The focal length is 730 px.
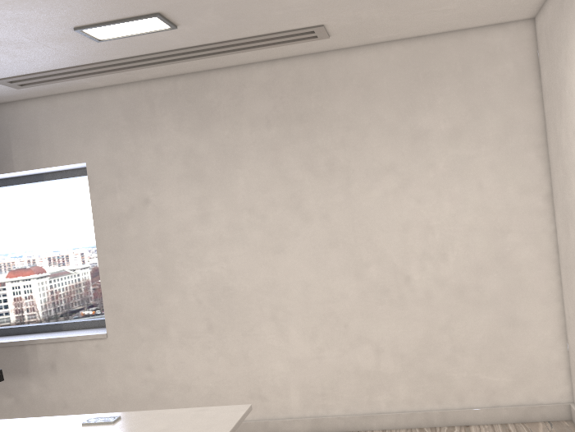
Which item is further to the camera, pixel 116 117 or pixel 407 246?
pixel 116 117

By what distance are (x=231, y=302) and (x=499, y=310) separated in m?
2.05

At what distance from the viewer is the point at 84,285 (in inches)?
254

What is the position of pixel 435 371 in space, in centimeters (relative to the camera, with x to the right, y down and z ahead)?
(113, 118, 552)

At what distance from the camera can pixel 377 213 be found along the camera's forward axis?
18.3 feet

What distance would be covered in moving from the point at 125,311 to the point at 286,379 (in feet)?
4.71

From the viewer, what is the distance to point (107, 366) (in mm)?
5977

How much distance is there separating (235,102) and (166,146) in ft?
2.18

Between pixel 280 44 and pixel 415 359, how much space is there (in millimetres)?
2539

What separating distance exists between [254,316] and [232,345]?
0.30m

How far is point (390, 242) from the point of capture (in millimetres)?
5555

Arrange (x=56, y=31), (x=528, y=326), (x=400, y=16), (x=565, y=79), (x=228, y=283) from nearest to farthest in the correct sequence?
(x=56, y=31), (x=565, y=79), (x=400, y=16), (x=528, y=326), (x=228, y=283)

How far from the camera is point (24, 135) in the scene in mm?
6060

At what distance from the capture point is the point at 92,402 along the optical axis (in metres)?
6.01

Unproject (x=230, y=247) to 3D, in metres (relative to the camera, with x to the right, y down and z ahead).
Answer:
(-0.46, 0.25, 5.77)

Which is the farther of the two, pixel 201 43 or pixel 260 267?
pixel 260 267

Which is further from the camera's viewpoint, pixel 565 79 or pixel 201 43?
pixel 201 43

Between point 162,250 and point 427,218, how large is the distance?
212 cm

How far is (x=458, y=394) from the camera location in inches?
216

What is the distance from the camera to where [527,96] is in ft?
17.6

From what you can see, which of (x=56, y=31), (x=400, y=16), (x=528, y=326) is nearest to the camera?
(x=56, y=31)

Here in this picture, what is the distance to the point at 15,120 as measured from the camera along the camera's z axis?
607 centimetres

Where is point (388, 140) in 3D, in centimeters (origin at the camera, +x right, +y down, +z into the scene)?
(76, -57, 554)
